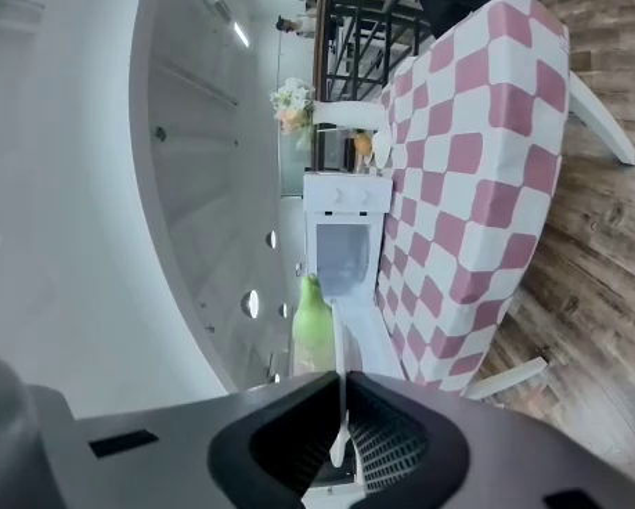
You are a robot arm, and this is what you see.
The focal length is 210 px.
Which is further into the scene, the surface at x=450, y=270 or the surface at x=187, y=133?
The surface at x=187, y=133.
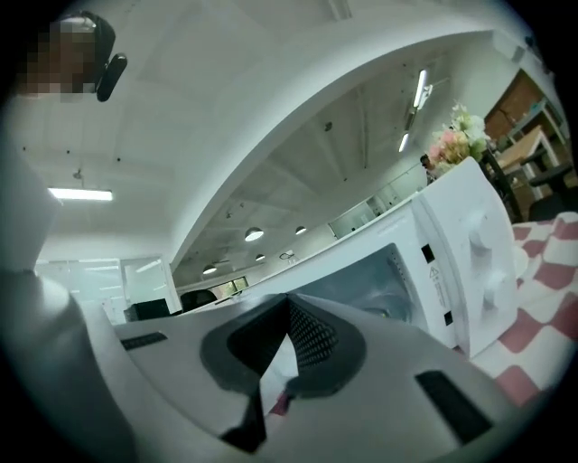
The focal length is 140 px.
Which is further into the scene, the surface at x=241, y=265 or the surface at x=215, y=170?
The surface at x=241, y=265.
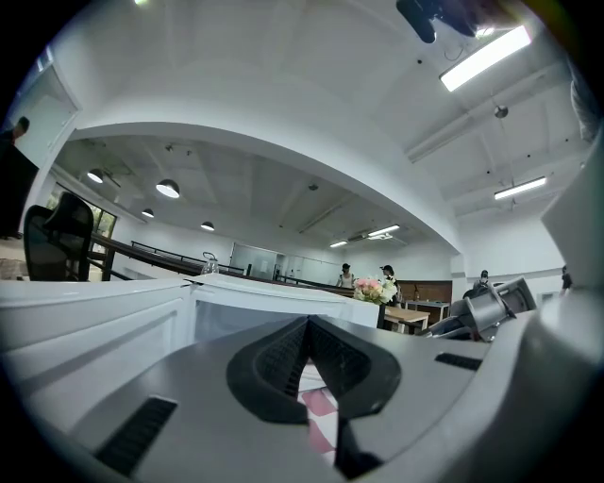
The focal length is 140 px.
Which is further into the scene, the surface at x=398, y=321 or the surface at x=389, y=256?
The surface at x=389, y=256.
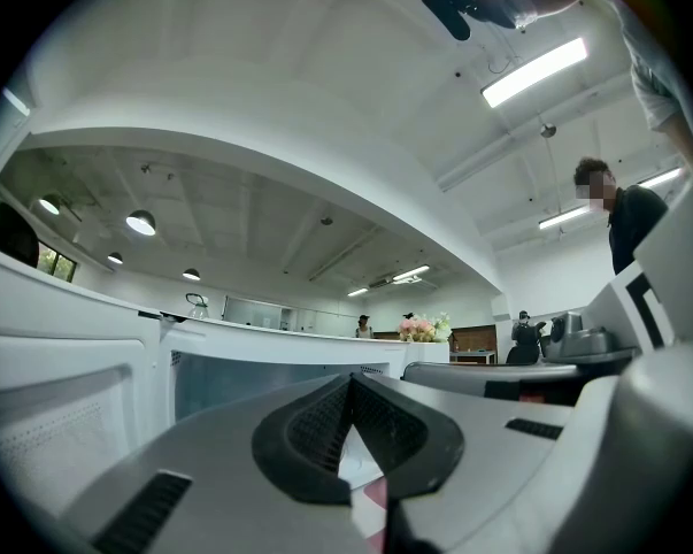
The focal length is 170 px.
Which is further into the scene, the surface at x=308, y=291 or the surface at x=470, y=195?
The surface at x=308, y=291.
